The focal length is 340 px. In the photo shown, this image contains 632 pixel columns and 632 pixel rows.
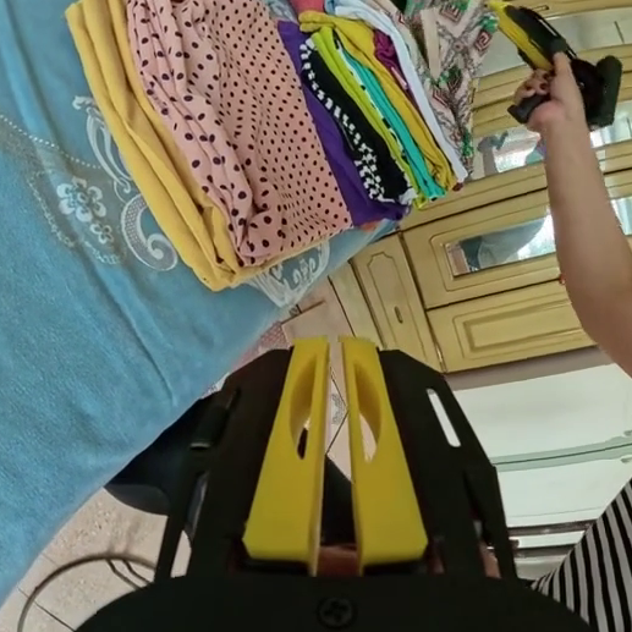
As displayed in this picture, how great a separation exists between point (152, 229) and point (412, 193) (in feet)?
1.836

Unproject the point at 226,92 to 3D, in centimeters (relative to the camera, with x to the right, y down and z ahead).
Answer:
(-12.9, -32.0, 42.8)

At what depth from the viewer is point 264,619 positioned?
41mm

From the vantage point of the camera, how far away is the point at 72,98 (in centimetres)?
27.8

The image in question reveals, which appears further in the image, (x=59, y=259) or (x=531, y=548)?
(x=531, y=548)

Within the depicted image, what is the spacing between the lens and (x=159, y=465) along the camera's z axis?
40.8 cm

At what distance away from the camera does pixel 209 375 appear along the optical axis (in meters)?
0.368

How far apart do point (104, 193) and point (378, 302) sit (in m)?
1.937

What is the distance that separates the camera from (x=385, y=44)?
60.0cm

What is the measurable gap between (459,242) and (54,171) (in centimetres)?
188.3

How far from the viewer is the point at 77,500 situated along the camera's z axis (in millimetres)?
217

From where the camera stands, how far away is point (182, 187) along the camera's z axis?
337 mm

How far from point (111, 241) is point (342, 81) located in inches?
23.98

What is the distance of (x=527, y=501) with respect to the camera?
2058 millimetres

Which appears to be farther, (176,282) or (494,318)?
(494,318)

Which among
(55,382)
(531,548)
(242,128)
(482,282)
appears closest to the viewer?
(55,382)

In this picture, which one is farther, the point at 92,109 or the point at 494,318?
the point at 494,318

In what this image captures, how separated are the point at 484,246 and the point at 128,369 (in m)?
1.857

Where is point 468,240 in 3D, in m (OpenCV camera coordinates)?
(0.837, -0.433, 1.770)

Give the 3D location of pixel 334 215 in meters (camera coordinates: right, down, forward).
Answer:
(0.032, -0.185, 0.622)

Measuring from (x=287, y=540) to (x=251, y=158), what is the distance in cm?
42.8

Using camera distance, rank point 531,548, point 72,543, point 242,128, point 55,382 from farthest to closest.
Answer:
1. point 531,548
2. point 72,543
3. point 242,128
4. point 55,382

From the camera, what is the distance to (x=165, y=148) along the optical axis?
346 mm
